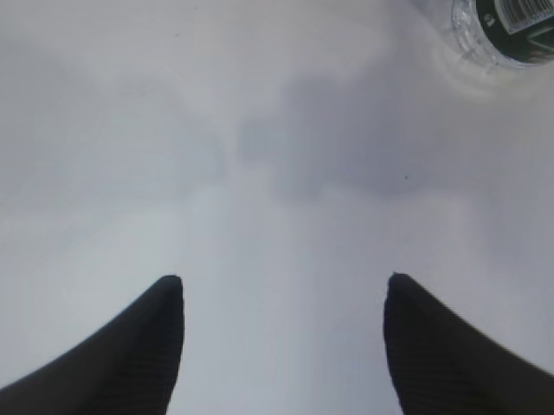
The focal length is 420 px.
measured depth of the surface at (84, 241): 8.9 inches
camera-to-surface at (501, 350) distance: 3.2 inches
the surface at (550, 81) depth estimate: 9.4 inches
